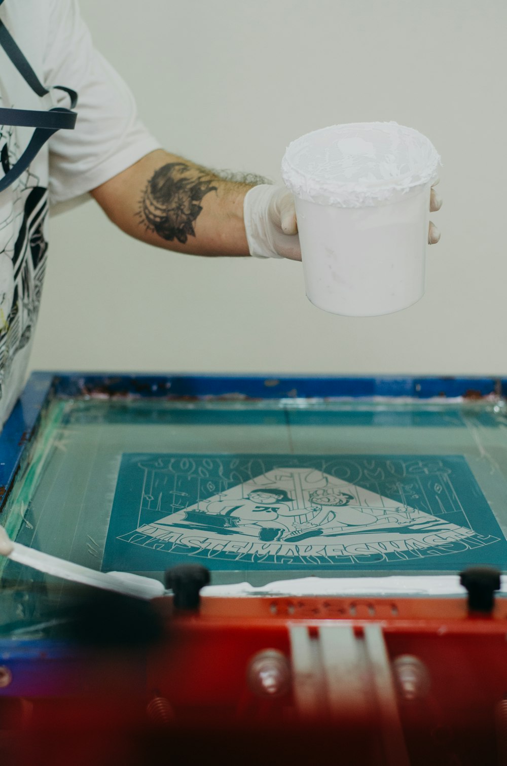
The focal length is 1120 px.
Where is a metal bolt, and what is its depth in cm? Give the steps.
Pixel: (268, 673)
Endpoints: (268, 696), (269, 649)
Size in the image = √((269 − 268)² + (696 − 649)²) = 47 px
Physical size ≈ 3.8 cm
Distance from the camera = focal length × physical size ÷ size in the image = 1120 × 3.8 ÷ 47 = 90.6 cm
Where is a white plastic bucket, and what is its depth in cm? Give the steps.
Pixel: (363, 214)
Endpoints: (360, 123), (366, 315)
Size in the image = √((366 − 360)² + (315 − 123)²) = 192 px
Physical size ≈ 17.3 cm
Distance from the camera = focal length × physical size ÷ size in the image = 1120 × 17.3 ÷ 192 = 100.9 cm
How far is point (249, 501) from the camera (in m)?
1.11
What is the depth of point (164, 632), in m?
0.90
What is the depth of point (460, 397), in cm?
136.1
